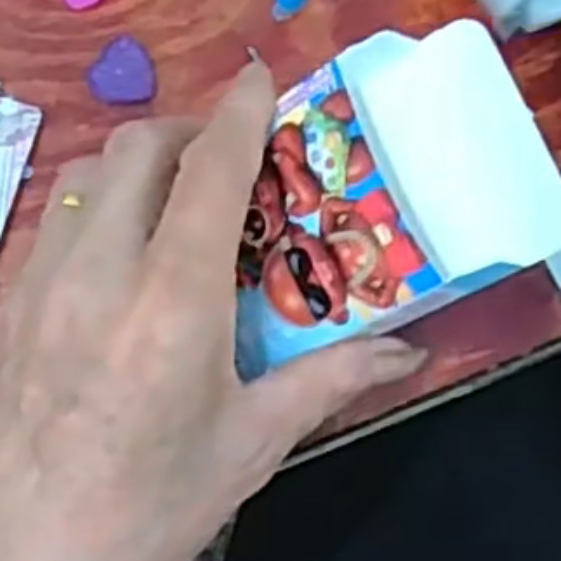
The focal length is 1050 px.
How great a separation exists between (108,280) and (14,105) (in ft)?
0.402

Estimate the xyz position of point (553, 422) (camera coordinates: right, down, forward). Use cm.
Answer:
(12.6, 6.6, 50.4)

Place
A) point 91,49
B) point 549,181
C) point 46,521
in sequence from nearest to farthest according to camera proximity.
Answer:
point 46,521, point 549,181, point 91,49

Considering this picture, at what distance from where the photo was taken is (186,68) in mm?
356

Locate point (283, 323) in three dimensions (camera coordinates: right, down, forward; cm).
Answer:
(0.1, 1.2, 28.4)

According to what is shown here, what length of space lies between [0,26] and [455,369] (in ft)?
0.628

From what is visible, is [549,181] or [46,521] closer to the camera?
[46,521]

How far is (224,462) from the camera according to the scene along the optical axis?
25.7cm

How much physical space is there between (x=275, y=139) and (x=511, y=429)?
0.272 metres

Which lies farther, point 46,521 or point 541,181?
point 541,181

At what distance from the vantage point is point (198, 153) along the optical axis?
10.38 inches

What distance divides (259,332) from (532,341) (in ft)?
0.360

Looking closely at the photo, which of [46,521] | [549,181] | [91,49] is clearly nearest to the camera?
[46,521]

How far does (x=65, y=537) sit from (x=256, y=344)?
0.079 m

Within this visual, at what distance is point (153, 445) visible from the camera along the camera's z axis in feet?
0.793

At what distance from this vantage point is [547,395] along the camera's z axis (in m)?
0.507

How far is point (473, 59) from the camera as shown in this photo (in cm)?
27.2

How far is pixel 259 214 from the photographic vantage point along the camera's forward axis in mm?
285

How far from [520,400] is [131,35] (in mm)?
263

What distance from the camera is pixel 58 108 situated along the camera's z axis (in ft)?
1.145

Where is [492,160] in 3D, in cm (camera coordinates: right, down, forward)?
(5.3, -3.0, 27.4)

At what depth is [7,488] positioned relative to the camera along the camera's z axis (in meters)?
0.242
